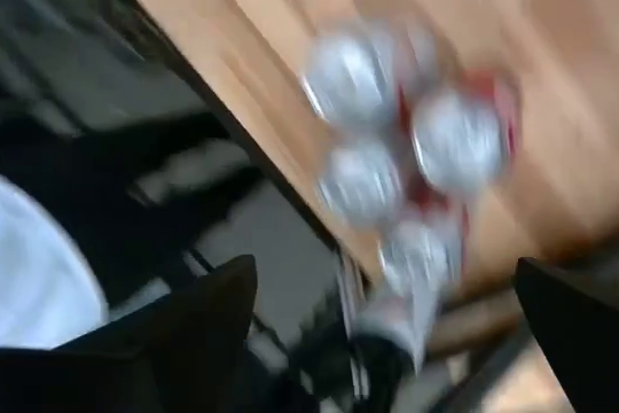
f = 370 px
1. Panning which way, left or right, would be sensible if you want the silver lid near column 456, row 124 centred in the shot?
right
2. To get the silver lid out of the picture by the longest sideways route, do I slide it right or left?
left
